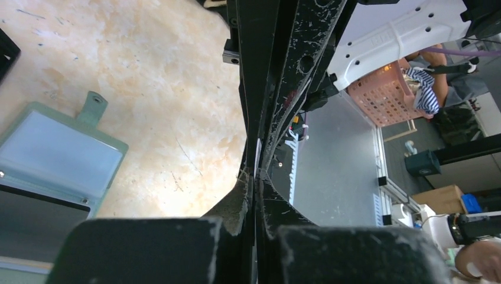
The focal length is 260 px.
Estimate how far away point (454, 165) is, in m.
4.071
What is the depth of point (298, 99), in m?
0.153
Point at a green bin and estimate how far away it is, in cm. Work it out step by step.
Location: (422, 163)
Edge pixels: (420, 153), (425, 176)
Size in pixels = sqrt((425 - 420)^2 + (176 - 153)^2) = 24 px
Actual size ≈ 34.7 cm
Distance = focal length * actual size / size in pixels = 260 * 34.7 / 24 = 375.9 cm
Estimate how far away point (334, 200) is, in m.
0.598
